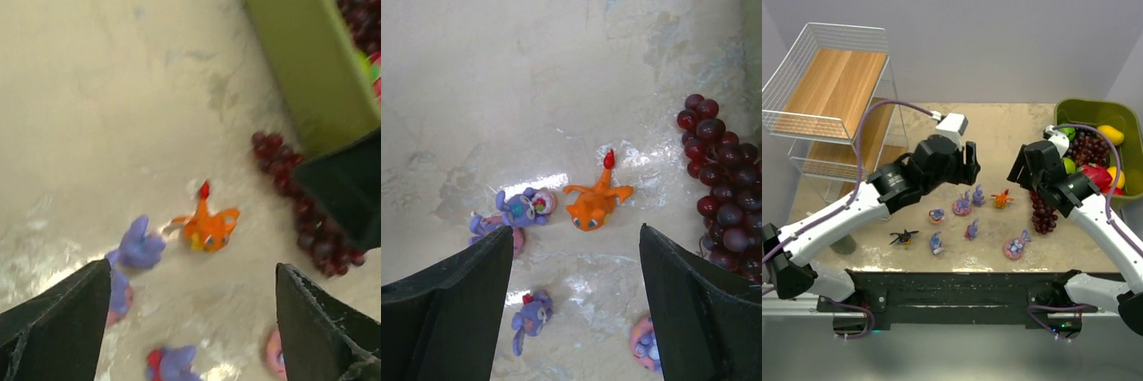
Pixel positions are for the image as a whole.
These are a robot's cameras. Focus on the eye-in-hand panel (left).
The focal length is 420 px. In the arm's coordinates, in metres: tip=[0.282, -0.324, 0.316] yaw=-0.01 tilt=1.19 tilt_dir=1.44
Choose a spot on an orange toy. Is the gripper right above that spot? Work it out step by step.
Orange toy: at (210, 226)
Spot straight below the gripper: (114, 319)
Gap right in the picture: about 0.082 m
Gap up in the picture: about 0.089 m
Picture right, in the arm's axes = (cos(yaw), sin(yaw)) = (cos(-0.01), sin(-0.01)) = (1.000, -0.010)
Picture up, in the arm's axes = (-sin(yaw), cos(yaw)) = (0.010, 1.000)
Move = gap right * picture right + gap up * picture up = 0.082 * (1.000, -0.010) + 0.089 * (0.010, 1.000) = (0.083, 0.088) m
New position = tip + move = (0.282, -0.324) + (0.083, 0.088) = (0.365, -0.236) m
Length of the move = sqrt(0.083^2 + 0.088^2) = 0.121 m
Lined up (within 0.02 m)? 0.121 >= 0.02, so no
